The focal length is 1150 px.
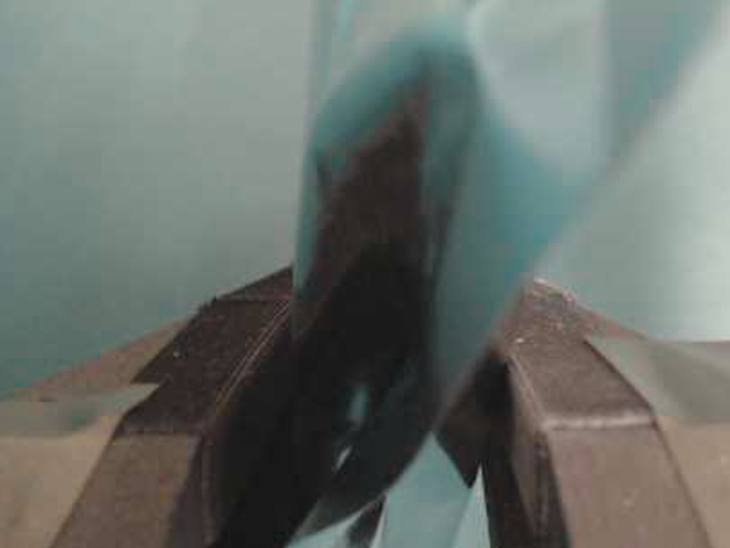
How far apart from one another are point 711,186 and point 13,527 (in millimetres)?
141

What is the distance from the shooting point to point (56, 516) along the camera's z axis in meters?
0.07

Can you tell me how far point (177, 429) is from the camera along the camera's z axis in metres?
0.09

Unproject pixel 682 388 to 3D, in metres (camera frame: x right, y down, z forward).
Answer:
(0.024, 0.009, 0.087)

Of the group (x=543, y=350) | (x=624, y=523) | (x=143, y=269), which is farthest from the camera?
(x=143, y=269)

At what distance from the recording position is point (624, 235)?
187mm

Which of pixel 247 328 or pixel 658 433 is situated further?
pixel 247 328

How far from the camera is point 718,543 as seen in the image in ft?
0.23

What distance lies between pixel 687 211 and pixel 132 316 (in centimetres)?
8.9

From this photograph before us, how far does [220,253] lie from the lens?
173mm

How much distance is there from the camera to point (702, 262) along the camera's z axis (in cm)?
17.7

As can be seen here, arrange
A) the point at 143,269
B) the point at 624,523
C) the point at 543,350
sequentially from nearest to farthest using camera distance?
1. the point at 624,523
2. the point at 543,350
3. the point at 143,269

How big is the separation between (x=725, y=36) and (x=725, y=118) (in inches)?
0.69

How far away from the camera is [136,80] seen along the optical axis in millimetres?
187

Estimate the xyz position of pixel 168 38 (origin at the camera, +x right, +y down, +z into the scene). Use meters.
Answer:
(-0.033, -0.039, 0.191)

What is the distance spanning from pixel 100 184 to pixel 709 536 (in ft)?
0.42

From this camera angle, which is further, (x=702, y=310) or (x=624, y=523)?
(x=702, y=310)

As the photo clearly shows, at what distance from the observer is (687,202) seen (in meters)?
0.19

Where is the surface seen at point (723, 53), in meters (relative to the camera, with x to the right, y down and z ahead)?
(0.064, -0.039, 0.200)

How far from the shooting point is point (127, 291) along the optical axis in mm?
170

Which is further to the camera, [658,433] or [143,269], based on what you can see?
[143,269]

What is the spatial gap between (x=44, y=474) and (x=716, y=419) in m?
0.05
